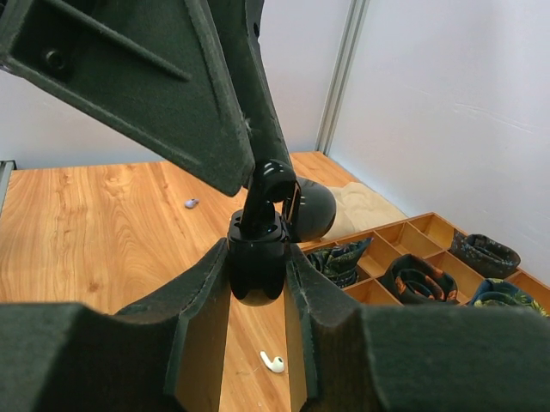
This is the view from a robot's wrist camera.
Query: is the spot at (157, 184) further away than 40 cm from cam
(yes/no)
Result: Yes.
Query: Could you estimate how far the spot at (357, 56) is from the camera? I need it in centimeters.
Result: 81.4 cm.
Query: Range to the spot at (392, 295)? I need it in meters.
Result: 0.426 m.
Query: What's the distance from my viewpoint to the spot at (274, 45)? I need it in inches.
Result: 29.7 in.
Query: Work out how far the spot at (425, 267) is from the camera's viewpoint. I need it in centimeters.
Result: 45.3 cm.
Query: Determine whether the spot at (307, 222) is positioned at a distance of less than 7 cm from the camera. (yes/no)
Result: No.
